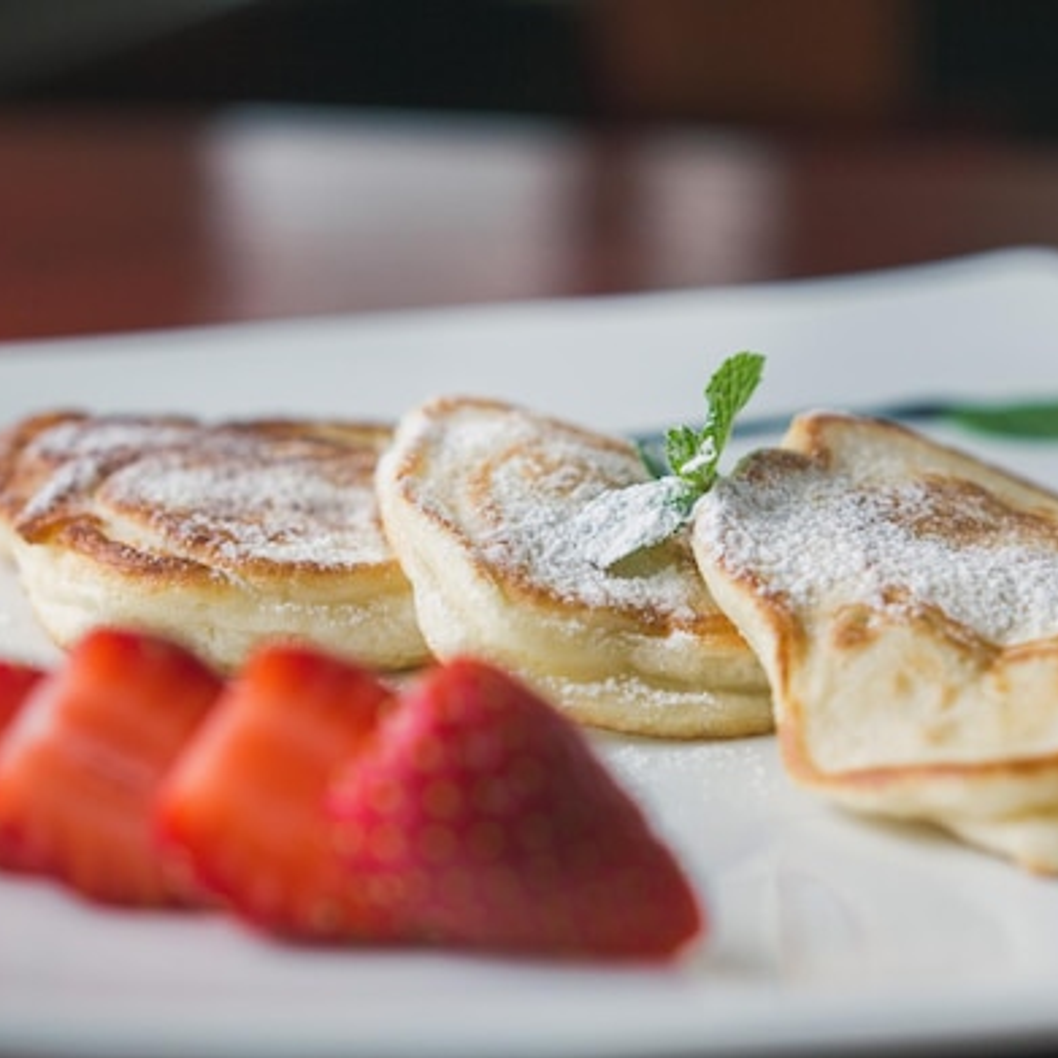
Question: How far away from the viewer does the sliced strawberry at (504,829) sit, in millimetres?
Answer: 290 millimetres

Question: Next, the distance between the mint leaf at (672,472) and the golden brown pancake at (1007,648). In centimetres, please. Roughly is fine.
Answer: 6 centimetres

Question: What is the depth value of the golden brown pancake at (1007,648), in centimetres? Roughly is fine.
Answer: 33 centimetres

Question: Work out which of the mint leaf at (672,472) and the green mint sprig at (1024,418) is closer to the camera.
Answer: the mint leaf

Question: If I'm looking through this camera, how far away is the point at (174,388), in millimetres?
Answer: 484 millimetres

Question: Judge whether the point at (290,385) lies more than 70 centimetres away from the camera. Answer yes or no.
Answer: no

